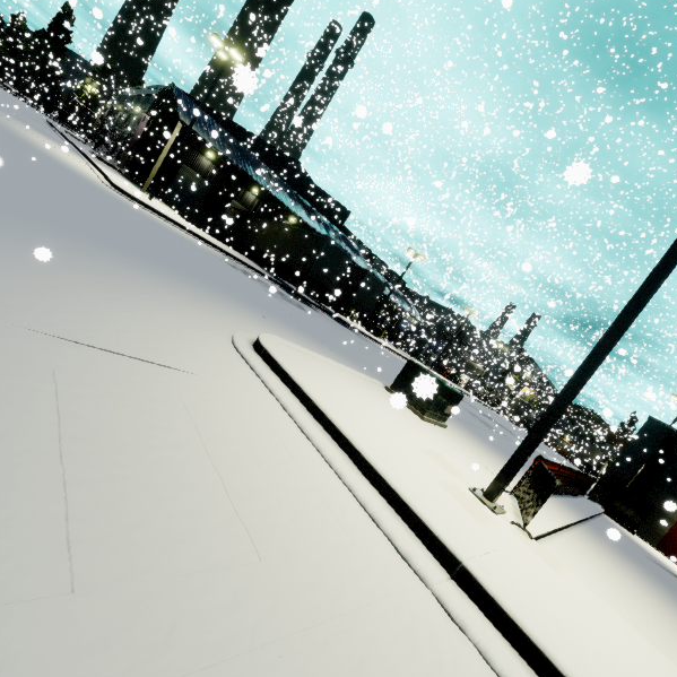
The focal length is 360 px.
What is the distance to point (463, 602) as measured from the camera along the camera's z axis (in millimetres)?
3098

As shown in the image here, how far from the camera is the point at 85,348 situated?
3373 millimetres

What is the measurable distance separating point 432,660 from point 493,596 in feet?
3.38

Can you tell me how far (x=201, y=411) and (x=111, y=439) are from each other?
1.08 m

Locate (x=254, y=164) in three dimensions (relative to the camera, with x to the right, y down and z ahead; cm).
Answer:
(-726, -1508, 3176)

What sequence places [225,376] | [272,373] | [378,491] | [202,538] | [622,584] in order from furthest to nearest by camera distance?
[622,584], [272,373], [225,376], [378,491], [202,538]

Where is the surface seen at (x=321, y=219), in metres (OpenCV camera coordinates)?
(-1.80, -12.61, 38.81)

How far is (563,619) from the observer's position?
3.48 metres

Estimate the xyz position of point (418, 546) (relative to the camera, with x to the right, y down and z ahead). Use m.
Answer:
(0.79, 2.06, 3.52)

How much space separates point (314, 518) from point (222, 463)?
91 centimetres

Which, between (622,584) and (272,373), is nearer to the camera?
(272,373)

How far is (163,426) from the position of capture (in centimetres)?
296

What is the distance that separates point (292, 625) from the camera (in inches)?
78.7

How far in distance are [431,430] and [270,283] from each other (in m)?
17.6

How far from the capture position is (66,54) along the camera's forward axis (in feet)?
250

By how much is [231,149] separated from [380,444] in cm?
3031

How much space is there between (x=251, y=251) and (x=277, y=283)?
9948 millimetres

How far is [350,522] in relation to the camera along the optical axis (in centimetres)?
333

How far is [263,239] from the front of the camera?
28751 millimetres

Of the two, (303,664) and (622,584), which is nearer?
(303,664)

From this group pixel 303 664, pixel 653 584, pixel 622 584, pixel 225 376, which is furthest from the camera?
pixel 653 584

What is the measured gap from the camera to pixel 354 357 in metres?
14.6

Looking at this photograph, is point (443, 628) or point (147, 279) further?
point (147, 279)
